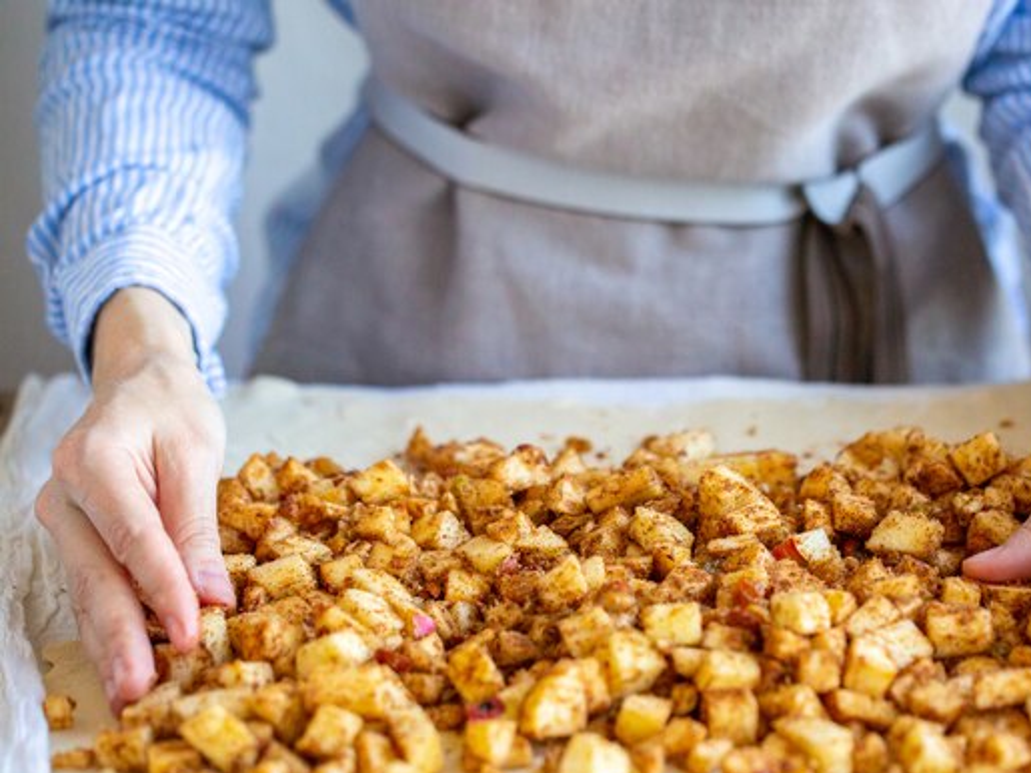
the shirt cuff at column 147, row 273 distance to camera (m): 1.42
range the shirt cuff at column 147, row 273 to the apron waistband at column 645, row 189 (m): 0.34
sensor-to-apron waistband distance (m): 1.58
camera depth of the surface at column 191, row 131 (m): 1.54
viewer distance to the surface at column 343, row 409 (m): 1.53
the surface at column 651, row 287 range from camera (m): 1.62
